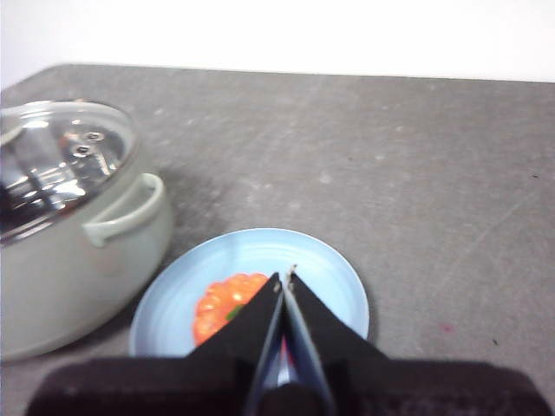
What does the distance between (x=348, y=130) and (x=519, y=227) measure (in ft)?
0.902

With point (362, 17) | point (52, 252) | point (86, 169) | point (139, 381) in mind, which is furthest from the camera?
point (362, 17)

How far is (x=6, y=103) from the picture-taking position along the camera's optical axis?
803 mm

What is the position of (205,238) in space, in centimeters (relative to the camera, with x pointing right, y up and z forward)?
(-8.9, -3.6, 44.5)

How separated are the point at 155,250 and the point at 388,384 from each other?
0.339 metres

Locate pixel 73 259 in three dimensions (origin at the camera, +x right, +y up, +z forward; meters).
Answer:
(-0.157, -0.039, 0.292)

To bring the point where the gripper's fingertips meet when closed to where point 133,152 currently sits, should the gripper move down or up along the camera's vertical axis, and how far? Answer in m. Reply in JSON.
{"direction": "up", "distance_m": 0.072}

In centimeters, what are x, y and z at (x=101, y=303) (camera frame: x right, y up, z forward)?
(-15.1, -8.0, 32.4)

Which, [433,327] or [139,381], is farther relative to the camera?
[433,327]

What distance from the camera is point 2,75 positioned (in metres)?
1.041

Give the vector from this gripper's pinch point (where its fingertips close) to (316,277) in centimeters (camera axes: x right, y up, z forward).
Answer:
(3.2, -4.3, 24.7)

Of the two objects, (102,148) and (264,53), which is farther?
(264,53)

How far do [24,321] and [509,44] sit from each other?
75.1 cm

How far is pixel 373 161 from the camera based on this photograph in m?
0.527

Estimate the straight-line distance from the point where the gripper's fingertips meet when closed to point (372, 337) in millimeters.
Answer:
230

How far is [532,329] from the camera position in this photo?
32.4 centimetres

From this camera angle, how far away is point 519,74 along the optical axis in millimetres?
669

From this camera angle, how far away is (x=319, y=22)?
2.362ft

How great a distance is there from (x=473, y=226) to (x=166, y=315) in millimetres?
325

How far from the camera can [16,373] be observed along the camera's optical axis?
1.098 ft

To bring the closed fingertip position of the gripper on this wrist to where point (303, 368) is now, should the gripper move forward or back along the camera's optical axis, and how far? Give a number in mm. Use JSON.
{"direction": "back", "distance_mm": 42}

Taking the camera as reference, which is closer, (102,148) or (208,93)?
(102,148)

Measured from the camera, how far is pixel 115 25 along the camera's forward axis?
861 mm

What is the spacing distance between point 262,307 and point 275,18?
29.40 inches

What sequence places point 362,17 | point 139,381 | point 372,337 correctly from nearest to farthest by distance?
1. point 139,381
2. point 372,337
3. point 362,17

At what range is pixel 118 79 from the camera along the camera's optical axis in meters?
0.847

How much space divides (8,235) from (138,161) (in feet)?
0.372
